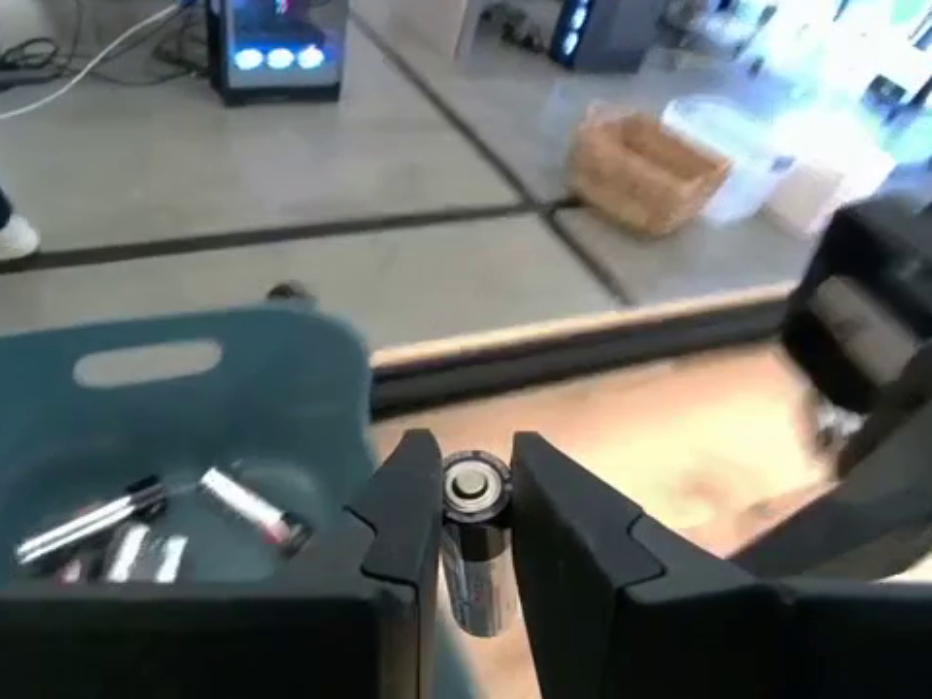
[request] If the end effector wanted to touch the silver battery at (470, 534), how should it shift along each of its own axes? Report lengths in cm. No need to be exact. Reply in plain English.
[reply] Your fingertips get to the silver battery at (470, 534) if you move the hand 0 cm to the left, 1 cm down and 1 cm back.
